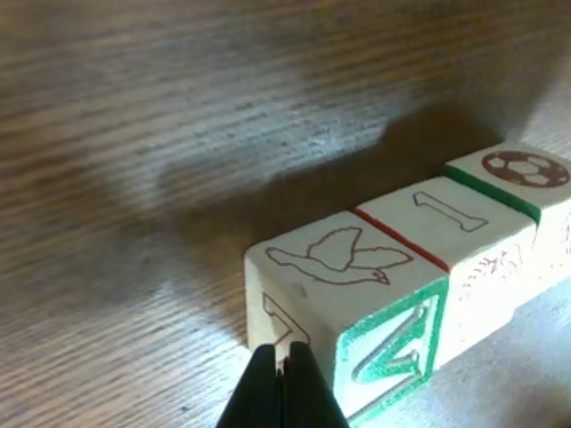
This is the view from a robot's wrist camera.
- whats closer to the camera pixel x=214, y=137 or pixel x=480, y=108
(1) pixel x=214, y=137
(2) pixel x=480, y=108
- 1
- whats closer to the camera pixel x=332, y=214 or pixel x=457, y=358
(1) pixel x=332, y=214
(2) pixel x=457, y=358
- 1
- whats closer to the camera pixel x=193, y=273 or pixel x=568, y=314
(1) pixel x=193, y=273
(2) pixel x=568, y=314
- 1
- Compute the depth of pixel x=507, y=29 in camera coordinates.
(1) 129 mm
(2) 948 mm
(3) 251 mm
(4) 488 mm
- 1
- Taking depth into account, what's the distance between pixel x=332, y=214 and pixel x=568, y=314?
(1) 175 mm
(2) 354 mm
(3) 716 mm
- 1
